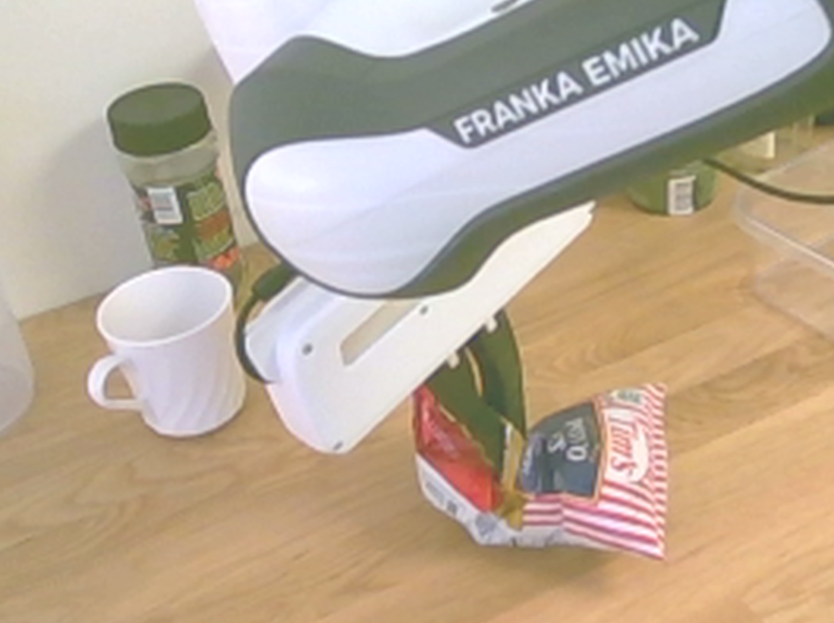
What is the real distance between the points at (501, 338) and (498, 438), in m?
0.060
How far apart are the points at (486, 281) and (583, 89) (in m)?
0.286
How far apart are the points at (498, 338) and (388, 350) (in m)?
0.080
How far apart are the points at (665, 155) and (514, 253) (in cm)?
28.3
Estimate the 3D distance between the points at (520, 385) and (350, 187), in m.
0.301
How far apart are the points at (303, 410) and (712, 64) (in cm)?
30.4
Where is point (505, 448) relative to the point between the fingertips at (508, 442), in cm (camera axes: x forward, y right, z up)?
-1.7, -0.1, -0.2
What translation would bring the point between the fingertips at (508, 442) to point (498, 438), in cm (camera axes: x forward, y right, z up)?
-2.3, -0.5, 0.4
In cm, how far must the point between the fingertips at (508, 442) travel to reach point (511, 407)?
3.0
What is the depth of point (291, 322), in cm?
54.9
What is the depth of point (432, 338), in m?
0.606
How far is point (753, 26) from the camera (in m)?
0.314
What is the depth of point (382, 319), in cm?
58.3
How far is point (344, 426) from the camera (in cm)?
58.4
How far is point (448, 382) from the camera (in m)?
0.635
